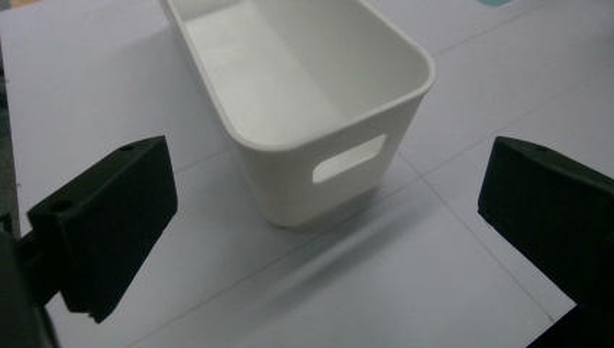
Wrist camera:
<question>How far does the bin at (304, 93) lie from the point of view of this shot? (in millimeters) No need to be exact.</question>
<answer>Maybe 260 millimeters.</answer>
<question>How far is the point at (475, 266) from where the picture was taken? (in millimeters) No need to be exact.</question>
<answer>Approximately 187 millimeters.</answer>
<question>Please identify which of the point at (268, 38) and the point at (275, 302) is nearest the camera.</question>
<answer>That's the point at (275, 302).</answer>
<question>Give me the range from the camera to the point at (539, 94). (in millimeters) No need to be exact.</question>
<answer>Roughly 259 millimeters from the viewpoint.</answer>
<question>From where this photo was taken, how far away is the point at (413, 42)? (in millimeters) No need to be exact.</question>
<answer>It's roughly 148 millimeters from the lens.</answer>
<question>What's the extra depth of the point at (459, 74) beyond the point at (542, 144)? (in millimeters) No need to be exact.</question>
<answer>by 39 millimeters</answer>
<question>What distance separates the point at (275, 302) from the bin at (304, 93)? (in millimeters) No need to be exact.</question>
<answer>Somewhere around 163 millimeters.</answer>
